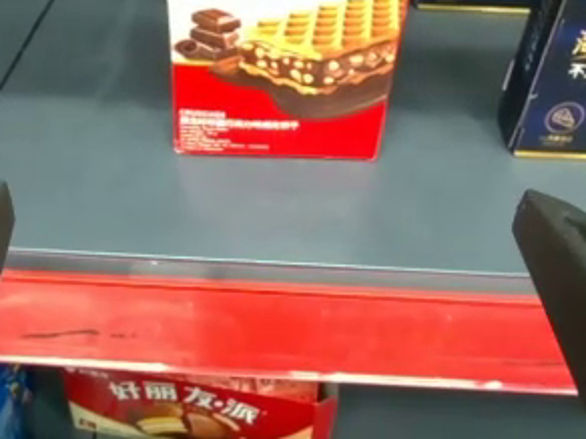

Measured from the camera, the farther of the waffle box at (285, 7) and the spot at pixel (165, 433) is the spot at pixel (165, 433).
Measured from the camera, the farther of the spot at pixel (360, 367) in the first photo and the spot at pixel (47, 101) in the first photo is the spot at pixel (47, 101) in the first photo.
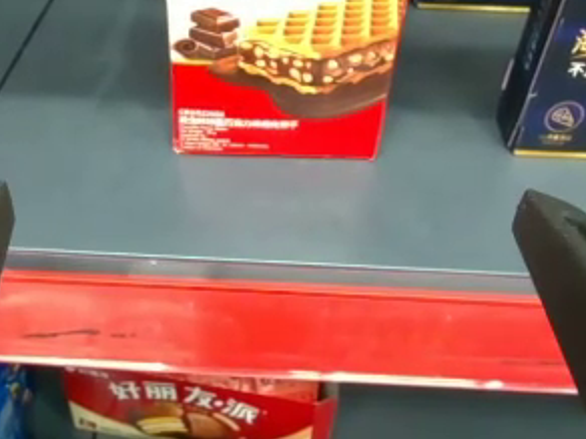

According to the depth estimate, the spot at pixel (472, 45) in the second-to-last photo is 44 cm from the camera.
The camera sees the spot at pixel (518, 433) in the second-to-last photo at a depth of 70 cm.
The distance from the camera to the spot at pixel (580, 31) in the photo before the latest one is 31 cm.
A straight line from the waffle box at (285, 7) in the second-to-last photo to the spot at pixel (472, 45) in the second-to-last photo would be 20 cm long.
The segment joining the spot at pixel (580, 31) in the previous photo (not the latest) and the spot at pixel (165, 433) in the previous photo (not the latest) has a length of 50 cm.
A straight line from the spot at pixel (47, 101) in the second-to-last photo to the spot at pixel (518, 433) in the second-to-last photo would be 58 cm long.
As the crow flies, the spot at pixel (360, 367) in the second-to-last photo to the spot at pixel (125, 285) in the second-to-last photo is 11 cm.
